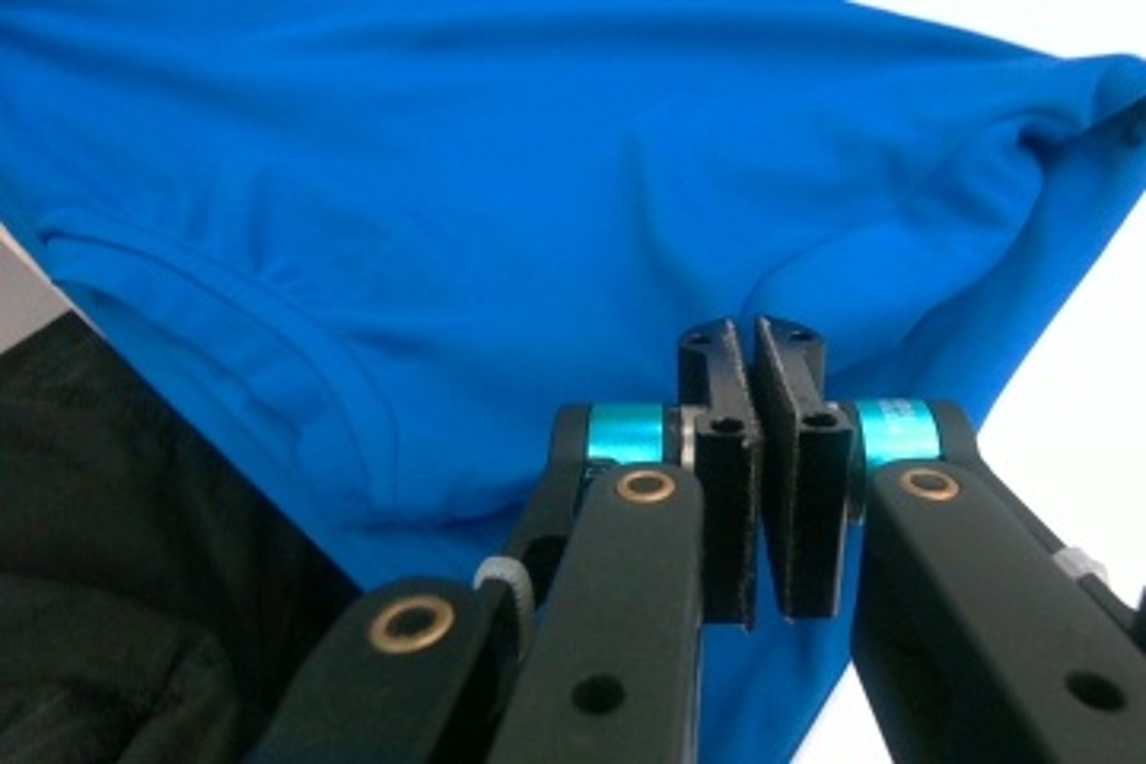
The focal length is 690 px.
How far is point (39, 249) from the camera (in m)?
0.19
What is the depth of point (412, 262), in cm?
18.2
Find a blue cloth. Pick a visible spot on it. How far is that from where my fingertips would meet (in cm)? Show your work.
Where the fingertips would meet: at (728, 421), depth ≈ 11.2 cm
Blue cloth: at (389, 214), depth ≈ 19.0 cm
Ahead = object depth − fingertip depth = 19.0 − 11.2 = 7.8 cm
Right of the fingertips ≈ -8.7 cm
Down from the fingertips ≈ -5.2 cm
Straight-line distance = √(ahead² + right² + down²) = √(7.8² + (-8.7)² + (-5.2)²) = 12.8 cm
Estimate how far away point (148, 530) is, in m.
0.30
